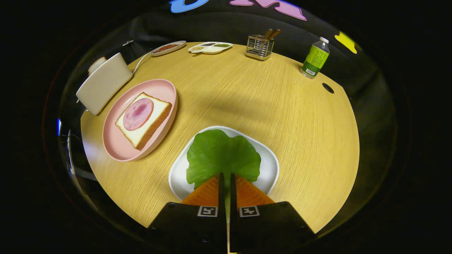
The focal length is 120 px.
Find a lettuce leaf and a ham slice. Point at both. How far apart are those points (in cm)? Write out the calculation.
Lettuce leaf: pixel (220, 155), depth ≈ 15.5 cm
Ham slice: pixel (138, 113), depth ≈ 18.2 cm
Offset across the image ≈ 19.1 cm
Depth offset = 18.2 − 15.5 = 2.7 cm
Straight-line distance = √(offset across the image² + depth offset²) = √(19.1² + 2.7²) = 19.3 cm
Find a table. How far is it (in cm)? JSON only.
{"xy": [247, 106], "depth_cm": 22.4}
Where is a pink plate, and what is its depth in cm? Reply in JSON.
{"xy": [159, 88], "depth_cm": 23.2}
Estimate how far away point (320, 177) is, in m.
0.15
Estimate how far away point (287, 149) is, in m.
0.18
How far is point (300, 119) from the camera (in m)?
0.21
